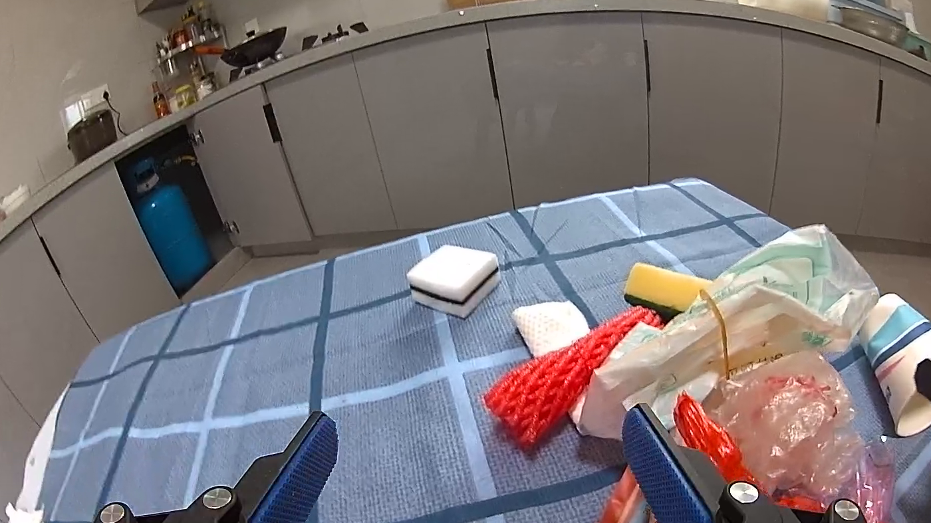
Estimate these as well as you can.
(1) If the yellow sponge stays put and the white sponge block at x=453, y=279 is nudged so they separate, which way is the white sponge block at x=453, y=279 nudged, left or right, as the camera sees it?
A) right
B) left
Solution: B) left
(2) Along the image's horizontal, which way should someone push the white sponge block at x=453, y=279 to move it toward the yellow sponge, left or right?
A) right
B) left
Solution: A) right
